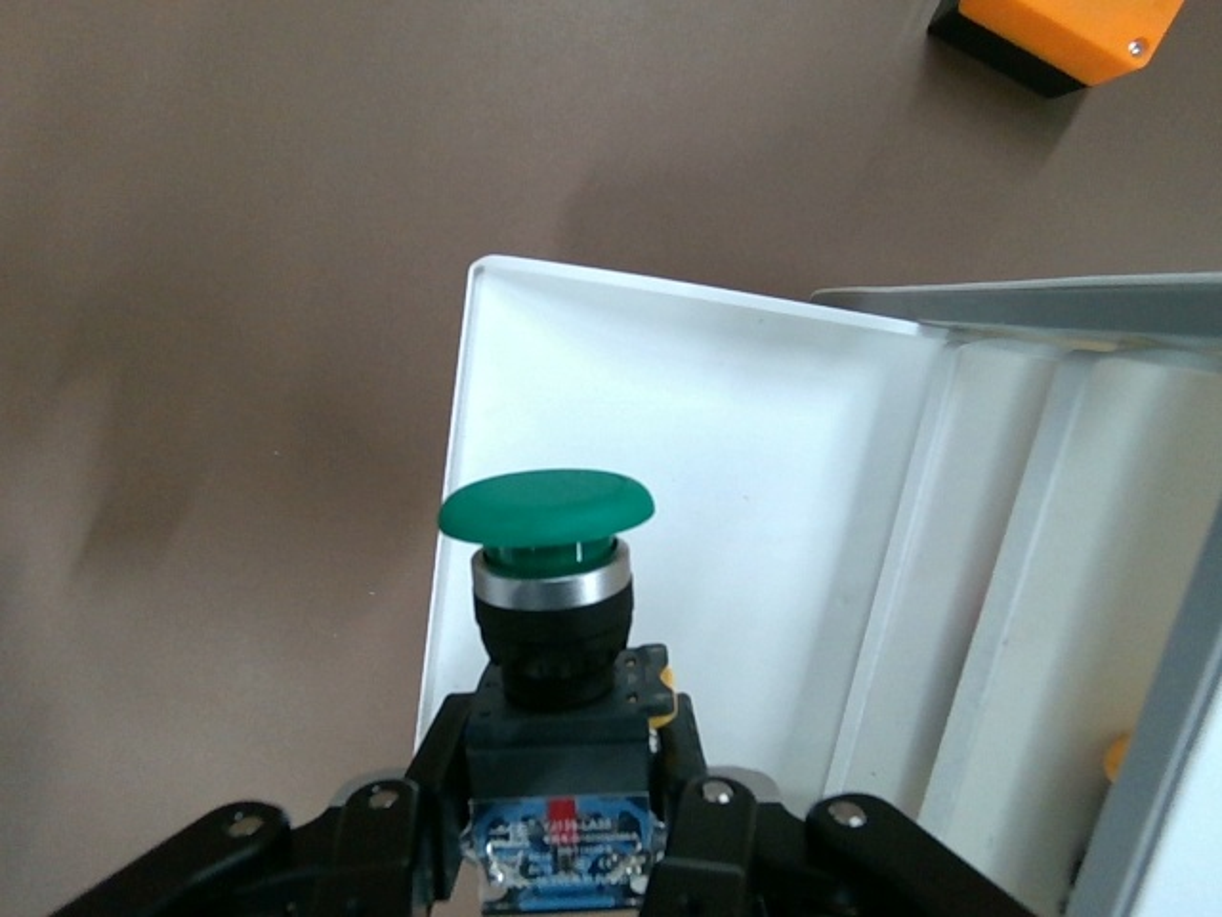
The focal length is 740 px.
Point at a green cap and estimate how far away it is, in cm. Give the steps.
Location: (541, 524)
Opposite edges: (444, 532), (651, 513)
Apparent span = sqrt((651 - 444)**2 + (532 - 513)**2) = 208 px
True span ~ 3.7 cm
Distance from the camera = focal length * true span / apparent span = 740 * 3.7 / 208 = 13.2 cm
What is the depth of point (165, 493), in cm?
41.0
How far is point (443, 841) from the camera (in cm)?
12.5
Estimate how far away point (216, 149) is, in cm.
36.6
